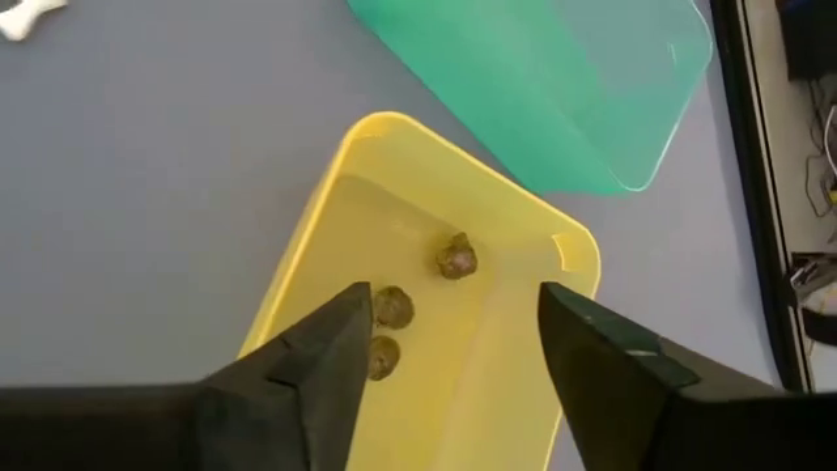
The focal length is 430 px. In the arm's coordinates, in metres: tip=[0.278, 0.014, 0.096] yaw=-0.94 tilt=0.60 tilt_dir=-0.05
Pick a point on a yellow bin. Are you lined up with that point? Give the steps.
Yellow bin: pixel (432, 327)
Where the gripper would land if lowered vertically: (352, 294)
Gap right in the image ≈ 0.043 m
Gap up in the image ≈ -0.018 m
Image right, in the arm's axes = (cos(yaw), sin(yaw)) = (cos(-0.94), sin(-0.94)) = (0.590, -0.808)
Image up, in the arm's axes = (-sin(yaw), cos(yaw)) = (0.808, 0.590)
Move = gap right × image right + gap up × image up = 0.043 × (0.590, -0.808) + (-0.018) × (0.808, 0.590) = (0.011, -0.045) m
Goal = tip + move = (0.278, 0.014) + (0.011, -0.045) = (0.289, -0.031) m
Length of the move = √(0.011² + (-0.045)²) = 0.046 m
Lined up (within 0.02 m)? 0.046 ≥ 0.02, so no
